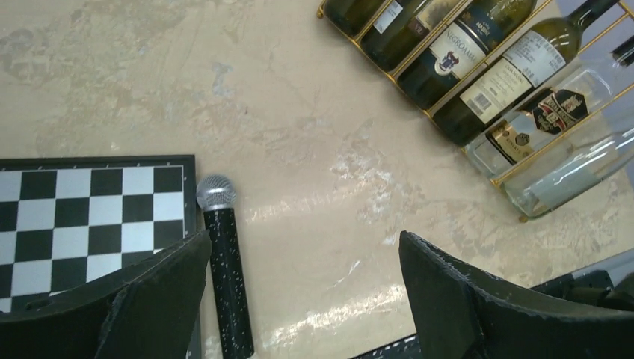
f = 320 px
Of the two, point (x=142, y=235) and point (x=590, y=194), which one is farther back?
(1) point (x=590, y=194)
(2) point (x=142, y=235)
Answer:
1
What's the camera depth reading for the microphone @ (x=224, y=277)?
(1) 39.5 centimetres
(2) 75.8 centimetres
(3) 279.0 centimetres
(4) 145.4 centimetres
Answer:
1
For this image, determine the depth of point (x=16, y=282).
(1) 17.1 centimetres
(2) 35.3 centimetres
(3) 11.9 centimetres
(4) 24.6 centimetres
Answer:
2
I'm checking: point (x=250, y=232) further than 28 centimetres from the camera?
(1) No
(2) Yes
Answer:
2
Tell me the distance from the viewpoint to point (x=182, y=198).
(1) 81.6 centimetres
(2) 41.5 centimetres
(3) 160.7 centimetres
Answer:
2
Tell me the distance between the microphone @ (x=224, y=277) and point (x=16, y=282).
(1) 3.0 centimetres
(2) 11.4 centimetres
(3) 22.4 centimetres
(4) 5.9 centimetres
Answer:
3
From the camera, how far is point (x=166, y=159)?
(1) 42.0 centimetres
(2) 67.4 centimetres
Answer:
1
